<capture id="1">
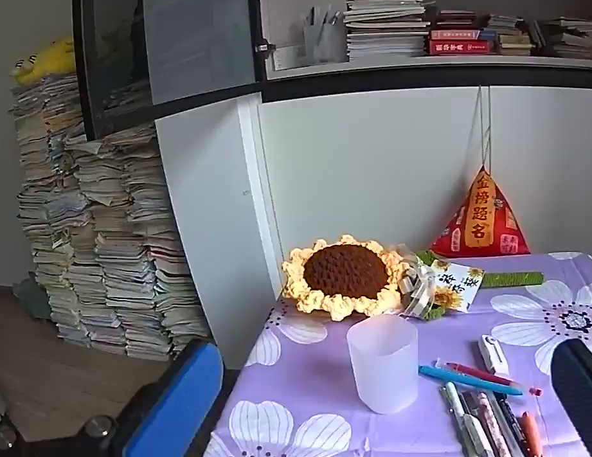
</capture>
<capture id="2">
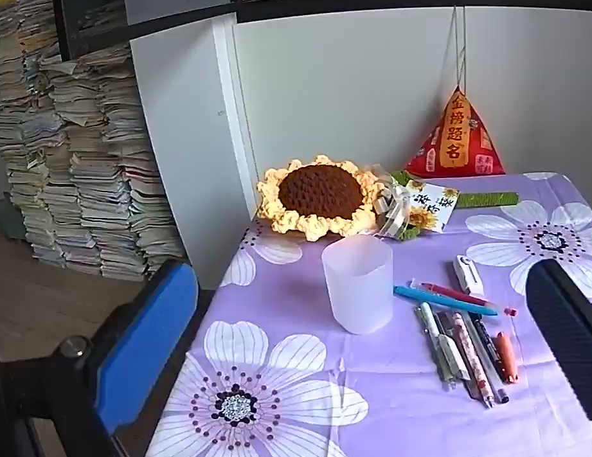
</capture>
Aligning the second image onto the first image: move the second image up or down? down
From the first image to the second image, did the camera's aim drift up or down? down
